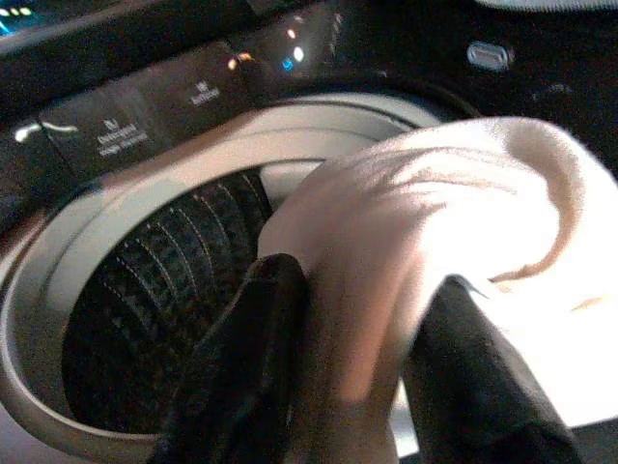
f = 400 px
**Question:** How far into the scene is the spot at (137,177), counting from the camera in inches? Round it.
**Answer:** 17 inches

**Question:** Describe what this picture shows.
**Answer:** Dark gripper fingers hold a pale cloth beside the open round drum of what looks like a top-loading washing machine, with a black control panel behind it.

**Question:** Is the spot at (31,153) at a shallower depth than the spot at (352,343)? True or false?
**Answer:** false

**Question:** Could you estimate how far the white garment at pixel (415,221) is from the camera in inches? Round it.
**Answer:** 3 inches

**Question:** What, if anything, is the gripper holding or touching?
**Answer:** A pale, whitish piece of fabric

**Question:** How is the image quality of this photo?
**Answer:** Blurry, grainy and dimly lit

